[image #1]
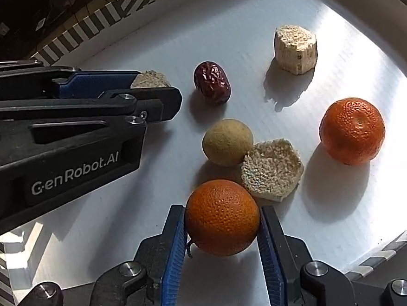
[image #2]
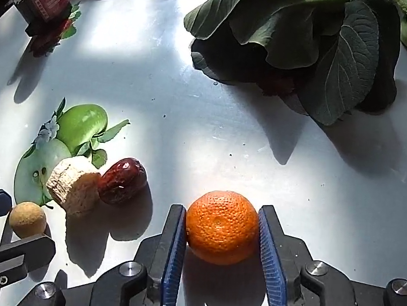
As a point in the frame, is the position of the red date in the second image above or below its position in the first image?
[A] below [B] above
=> A
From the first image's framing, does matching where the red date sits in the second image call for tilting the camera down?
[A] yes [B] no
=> B
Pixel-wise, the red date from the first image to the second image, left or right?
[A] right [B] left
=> B
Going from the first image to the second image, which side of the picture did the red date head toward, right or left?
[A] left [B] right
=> A
